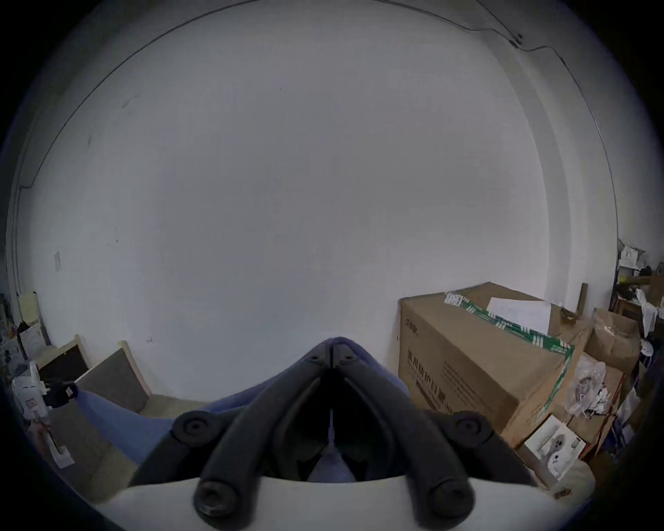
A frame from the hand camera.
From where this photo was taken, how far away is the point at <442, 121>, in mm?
Roughly 685 mm from the viewpoint.
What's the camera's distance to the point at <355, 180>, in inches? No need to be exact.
The depth is 28 in.
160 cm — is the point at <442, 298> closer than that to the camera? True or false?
true
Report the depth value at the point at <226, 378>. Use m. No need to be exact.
Roughly 0.76 m from the viewpoint.
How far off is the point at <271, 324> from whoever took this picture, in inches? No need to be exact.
Around 30 in.
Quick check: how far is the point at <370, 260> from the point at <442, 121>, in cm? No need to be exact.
79 cm or so.
